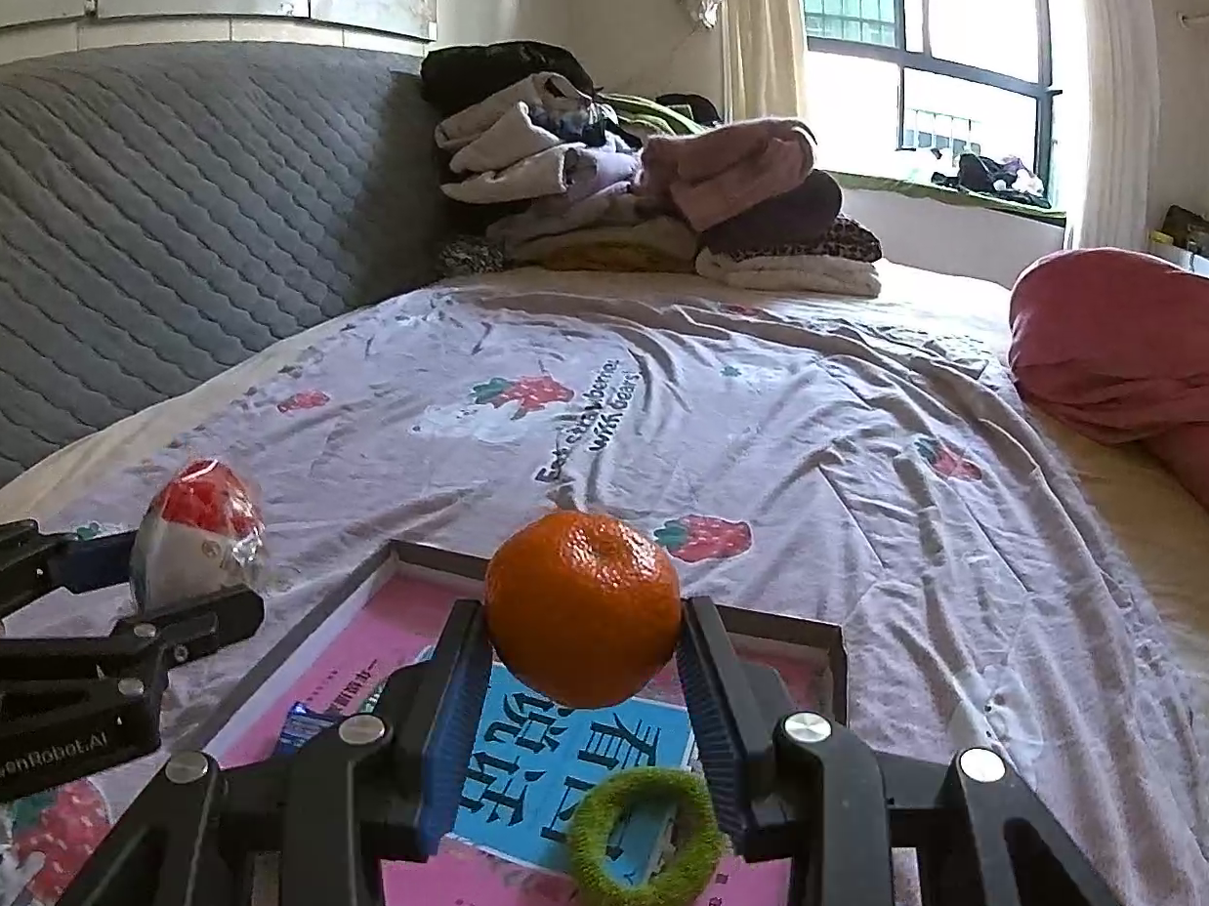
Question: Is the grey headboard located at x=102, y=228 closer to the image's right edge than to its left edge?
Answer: No.

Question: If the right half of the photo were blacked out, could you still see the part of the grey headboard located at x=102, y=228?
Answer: Yes.

